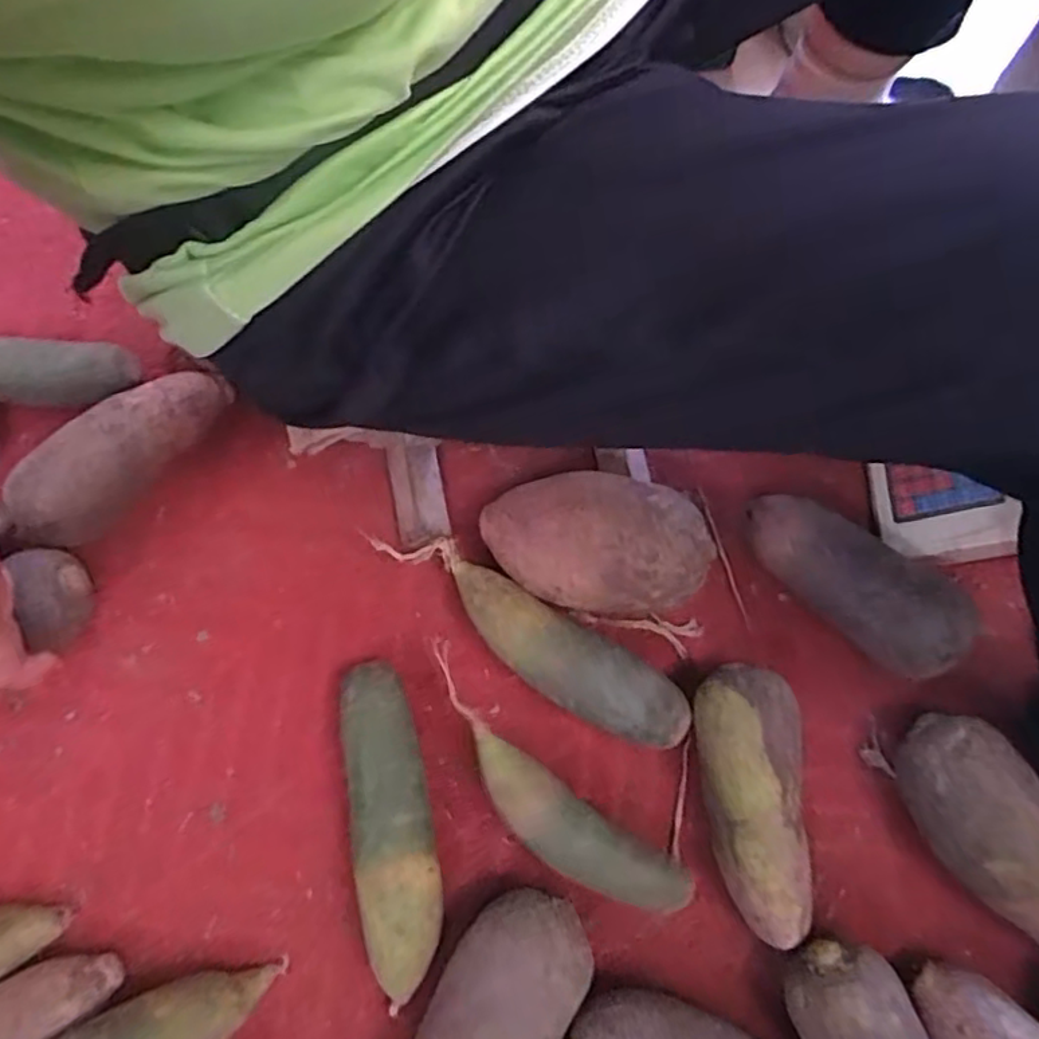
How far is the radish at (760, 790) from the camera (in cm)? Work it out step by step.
Edges: (743, 662), (764, 942)
Actual span ≈ 18.5 cm
Apparent span = sqrt((764 - 743)^2 + (942 - 662)^2) = 281 px
Focal length ≈ 750 px
Depth = focal length * actual span / apparent span = 750 * 18.5 / 281 = 49.4 cm
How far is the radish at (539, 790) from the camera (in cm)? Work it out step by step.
Edges: (434, 654), (693, 896)
Actual span ≈ 23.9 cm
Apparent span = sqrt((693 - 434)^2 + (896 - 654)^2) = 354 px
Depth = focal length * actual span / apparent span = 750 * 23.9 / 354 = 50.6 cm
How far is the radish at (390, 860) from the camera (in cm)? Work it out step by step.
Edges: (361, 660), (413, 994)
Actual span ≈ 22.5 cm
Apparent span = sqrt((413 - 361)^2 + (994 - 660)^2) = 338 px
Depth = focal length * actual span / apparent span = 750 * 22.5 / 338 = 49.9 cm
